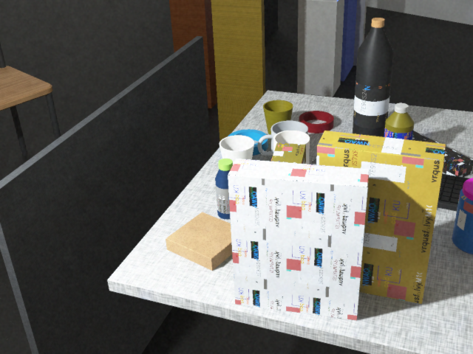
Distance of the bottle at <373, 82> from the lens? Write numbers in words.
one hundred forty-eight centimetres
Any idea how far the bottle at <373, 82> is from the box at <392, 207>? Write numbers in words.
sixty centimetres
Estimate the camera's range to the box at <392, 207>. Write numbers in words.
ninety-six centimetres
Check if the spot at pixel <250, 344> is closer to camera than the spot at pixel <440, 253>. Return a boolean.
false
How far away from the viewer does the spot at pixel <314, 1> sit? Write numbers in words.
three hundred twenty centimetres
Depth to the spot at pixel <325, 191>, please. Write numbers in words.
ninety centimetres
